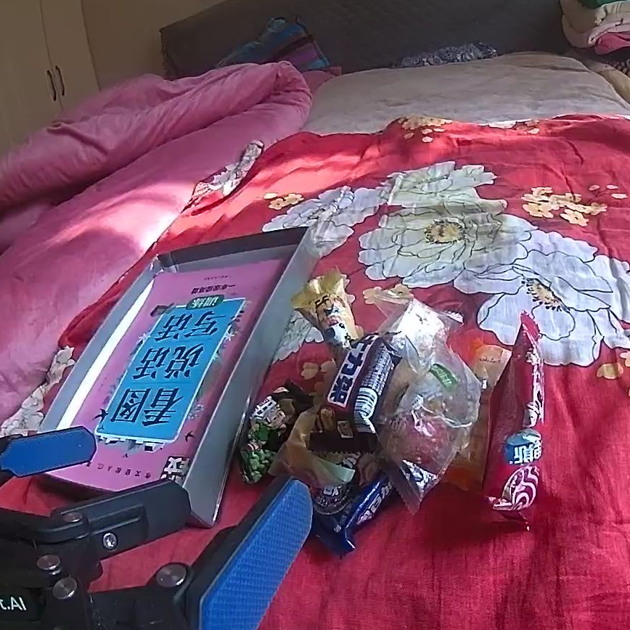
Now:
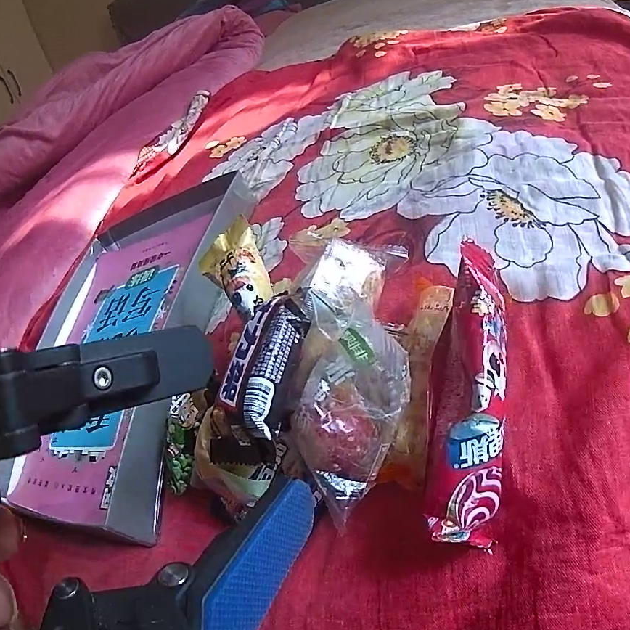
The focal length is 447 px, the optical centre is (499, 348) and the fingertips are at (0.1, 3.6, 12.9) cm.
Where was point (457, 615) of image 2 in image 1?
[496, 579]
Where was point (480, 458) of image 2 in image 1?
[527, 458]
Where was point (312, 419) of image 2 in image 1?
[407, 422]
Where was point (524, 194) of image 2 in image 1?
[555, 284]
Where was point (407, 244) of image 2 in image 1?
[462, 312]
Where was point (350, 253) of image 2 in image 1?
[425, 312]
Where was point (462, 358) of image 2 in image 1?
[516, 393]
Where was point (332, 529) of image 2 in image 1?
[399, 511]
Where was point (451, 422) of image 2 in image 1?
[506, 435]
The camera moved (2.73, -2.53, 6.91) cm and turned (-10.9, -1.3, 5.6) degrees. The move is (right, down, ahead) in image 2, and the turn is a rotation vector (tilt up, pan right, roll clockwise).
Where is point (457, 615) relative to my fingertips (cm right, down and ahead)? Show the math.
Match in image 1: (496, 579)
Lens distortion: noticeable, but triangulation still works here
Corrected for the turn = (496, 579) rotated by (10.9, 1.3, -5.6) degrees = (523, 479)
Disparity in y = 479 - 615 = -136 px
Pixels from centre = 479 - 348 = 131 px
Depth = (focal length * move down - pixels from centre * move ahead) / disparity = (447 * (-2.53) - 131 * 6.91) / (-136) = (-1130.91 - 905.21) / (-136) = -2036.12 / (-136) = 15.0 cm
Right of the camera ≈ -1.6 cm
Down from the camera ≈ 10.3 cm
Offset = (right, down, depth) - fingertips = (-1.6, 10.3, 15.0) - (0.1, 3.6, 12.9) = (-1.7, 6.7, 2.1) cm
Would closing now pinch that exact spot? no
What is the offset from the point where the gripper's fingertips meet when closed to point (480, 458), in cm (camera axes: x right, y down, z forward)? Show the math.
Match in image 1: (527, 458)
Lens distortion: small
Corrected for the turn = (527, 458) rotated by (10.9, 1.3, -5.6) degrees = (543, 367)
Disparity in y = 367 - 458 = -91 px
Pixels from centre = 367 - 348 = 19 px
Depth = (focal length * move down - pixels from centre * move ahead) / disparity = (447 * (-2.53) - 19 * 6.91) / (-91) = (-1130.91 - 131.29) / (-91) = -1262.2 / (-91) = 13.9 cm
Right of the camera = (x - centre x) * depth / focal length = (480 - 499) * 13.9 / 447 = -0.6 cm
Down from the camera = (y - centre y) * depth / focal length = (458 - 348) * 13.9 / 447 = 3.4 cm
Offset = (right, down, depth) - fingertips = (-0.6, 3.4, 13.9) - (0.1, 3.6, 12.9) = (-0.7, -0.2, 1.0) cm
Would closing now pinch that exact spot? maybe
